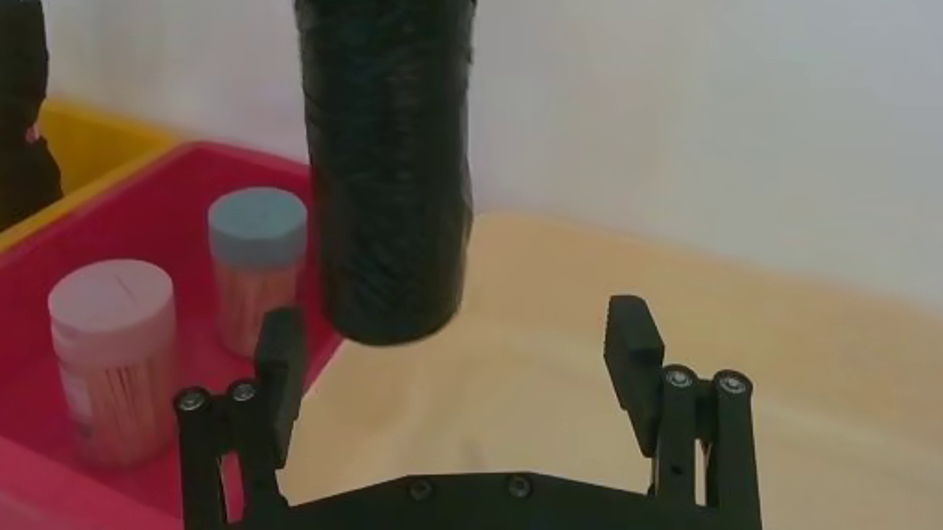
Input: Longest side of the pink-lidded jar at column 111, row 307 — how long?
Output: 91 millimeters
Input: Give me the range from the camera to the pink-lidded jar at column 111, row 307.
Output: 299 millimeters
